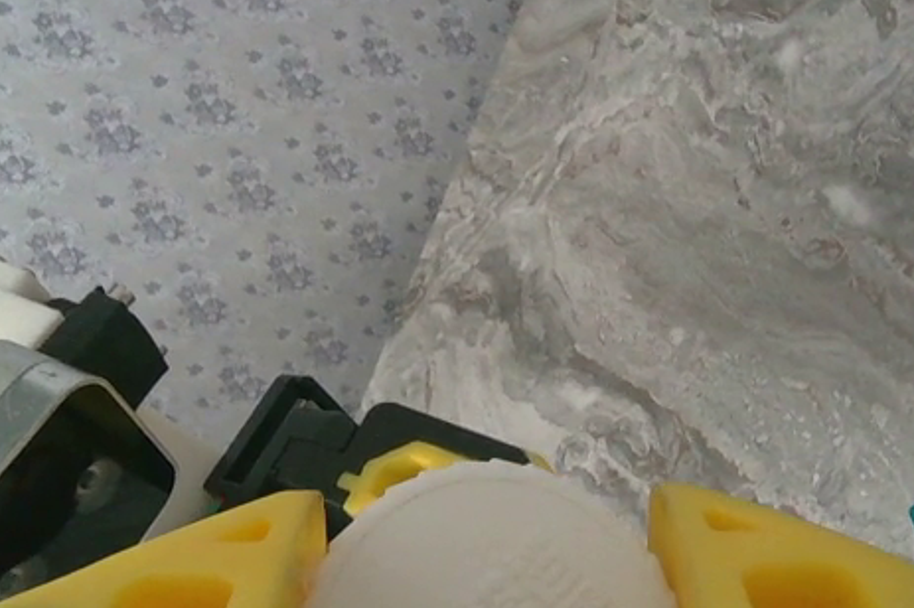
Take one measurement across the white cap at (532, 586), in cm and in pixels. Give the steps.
Real size ≈ 3.7 cm
Endpoints: (314, 586), (666, 586)
Size in the image = 666 − 314 = 352 px
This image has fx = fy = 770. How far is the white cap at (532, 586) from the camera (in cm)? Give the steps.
Depth = focal length × real size / size in the image = 770 × 3.7 / 352 = 8.1 cm
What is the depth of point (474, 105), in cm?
82.1
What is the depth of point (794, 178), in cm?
40.0
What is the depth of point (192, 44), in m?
0.689
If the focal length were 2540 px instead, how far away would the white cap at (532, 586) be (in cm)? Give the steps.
Depth = focal length × real size / size in the image = 2540 × 3.7 / 352 = 26.7 cm
